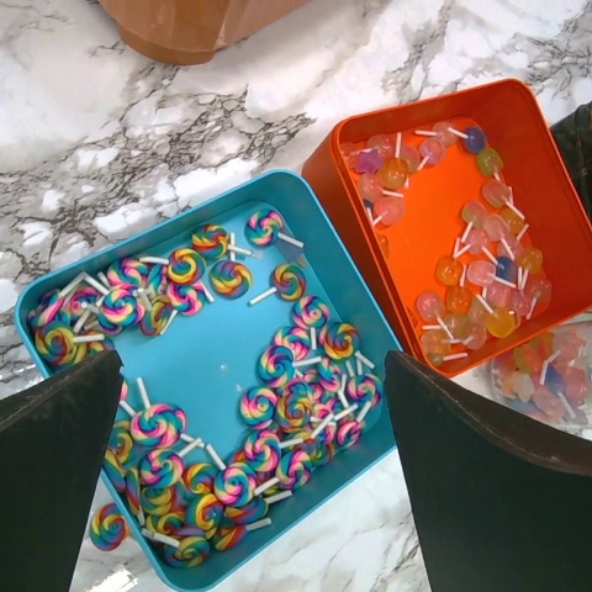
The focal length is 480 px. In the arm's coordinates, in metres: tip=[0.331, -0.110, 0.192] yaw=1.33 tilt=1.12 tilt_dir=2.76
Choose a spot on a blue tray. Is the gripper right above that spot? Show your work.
Blue tray: pixel (195, 366)
Where the gripper would land: (184, 389)
Gap right in the picture ≈ 0.007 m
Gap up in the picture ≈ 0.015 m
Picture right, in the arm's axes = (cos(yaw), sin(yaw)) = (cos(1.33), sin(1.33)) = (0.238, 0.971)
Picture up, in the arm's axes = (-sin(yaw), cos(yaw)) = (-0.971, 0.238)
Move = gap right × picture right + gap up × picture up = 0.007 × (0.238, 0.971) + 0.015 × (-0.971, 0.238) = (-0.013, 0.010) m
New position = tip + move = (0.331, -0.110) + (-0.013, 0.010) = (0.318, -0.100) m
Length of the move = √((-0.013)² + 0.010²) = 0.016 m
Lined up (within 0.02 m)? 0.016 < 0.02, so yes
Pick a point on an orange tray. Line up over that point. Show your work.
Orange tray: pixel (502, 107)
Where the gripper would land: (184, 389)
Gap right in the picture ≈ 0.243 m
Gap up in the picture ≈ 0.225 m
Picture right, in the arm's axes = (cos(yaw), sin(yaw)) = (cos(1.33), sin(1.33)) = (0.238, 0.971)
Picture up, in the arm's axes = (-sin(yaw), cos(yaw)) = (-0.971, 0.238)
Move = gap right × picture right + gap up × picture up = 0.243 × (0.238, 0.971) + 0.225 × (-0.971, 0.238) = (-0.161, 0.290) m
New position = tip + move = (0.331, -0.110) + (-0.161, 0.290) = (0.170, 0.180) m
Length of the move = √((-0.161)² + 0.290²) = 0.332 m
Lined up before moving (within 0.02 m)? 0.332 ≥ 0.02, so no
